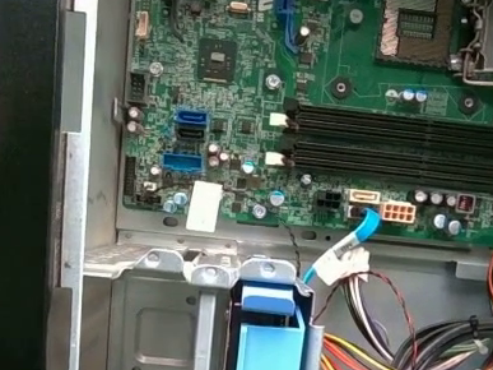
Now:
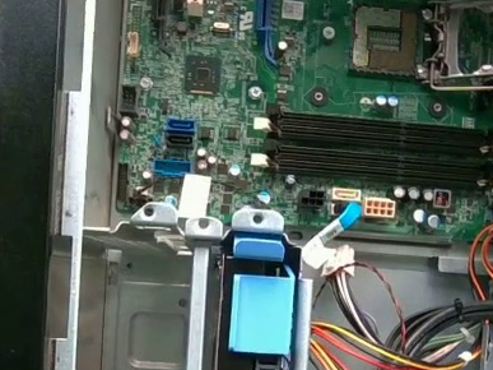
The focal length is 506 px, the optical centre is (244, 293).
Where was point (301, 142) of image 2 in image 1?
[319, 138]
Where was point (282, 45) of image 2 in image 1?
[303, 30]
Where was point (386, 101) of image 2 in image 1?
[414, 95]
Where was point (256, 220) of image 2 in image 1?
[267, 269]
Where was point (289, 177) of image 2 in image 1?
[305, 177]
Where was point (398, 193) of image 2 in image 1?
[419, 197]
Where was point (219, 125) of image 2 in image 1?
[233, 117]
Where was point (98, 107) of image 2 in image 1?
[104, 102]
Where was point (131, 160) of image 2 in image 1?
[139, 152]
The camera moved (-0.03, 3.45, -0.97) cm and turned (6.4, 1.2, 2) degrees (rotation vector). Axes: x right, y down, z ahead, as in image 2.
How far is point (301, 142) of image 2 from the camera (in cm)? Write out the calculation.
In image 1: (319, 138)
Lens distortion: small
With the camera's turn undone = (319, 138) rotated by (-6.4, -1.2, -2) degrees = (302, 196)
Disparity in y = 196 - 142 = 54 px
Pixels from centre = 196 - 293 = -97 px
Depth = (focal length × move down - pixels from centre × move ahead) / disparity = (506 × 3.45 - (-97) × (-0.97)) / 54 = (1745.7 - 94.09) / 54 = 1651.61 / 54 = 30.6 cm
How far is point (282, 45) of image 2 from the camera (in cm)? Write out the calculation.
In image 1: (303, 30)
Lens distortion: small
With the camera's turn undone = (303, 30) rotated by (-6.4, -1.2, -2) degrees = (282, 97)
Disparity in y = 97 - 45 = 52 px
Pixels from centre = 97 - 293 = -196 px
Depth = (focal length × move down - pixels from centre × move ahead) / disparity = (506 × 3.45 - (-196) × (-0.97)) / 52 = (1745.7 - 190.12) / 52 = 1555.58 / 52 = 29.9 cm
